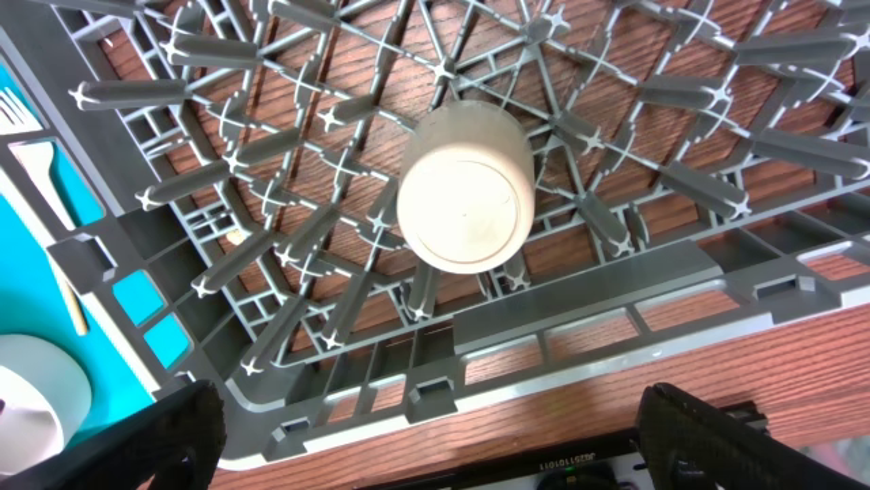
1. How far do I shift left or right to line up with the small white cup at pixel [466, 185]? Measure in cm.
right by 1.3 centimetres
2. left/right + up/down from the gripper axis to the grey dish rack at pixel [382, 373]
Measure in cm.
left by 3.4 centimetres and down by 13.1 centimetres
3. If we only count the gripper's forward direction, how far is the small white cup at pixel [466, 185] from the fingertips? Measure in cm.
9.6 centimetres
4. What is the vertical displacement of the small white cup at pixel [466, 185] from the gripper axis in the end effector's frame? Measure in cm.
up by 1.9 centimetres
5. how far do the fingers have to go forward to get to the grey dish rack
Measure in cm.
16.0 centimetres
